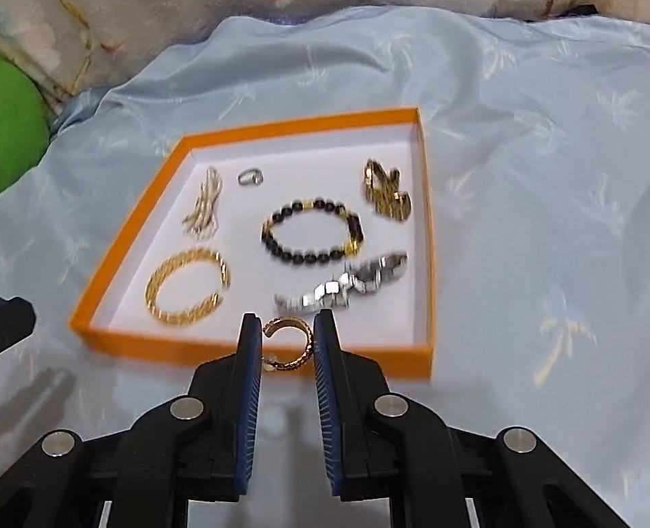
**Question:** Distance from camera: which is greater, the spot at pixel 303,206 or the spot at pixel 27,130?
**Answer:** The spot at pixel 27,130.

**Question:** How far into the scene is the spot at pixel 69,401, counting from the camera?
**Answer:** Approximately 21.6 centimeters.

**Question:** Need to know the nearer one: the spot at pixel 88,127 or the spot at pixel 631,363.
**Answer:** The spot at pixel 631,363.

**Question:** Distance of the spot at pixel 270,418 from the lens?
**Answer:** Approximately 19.6 centimeters.

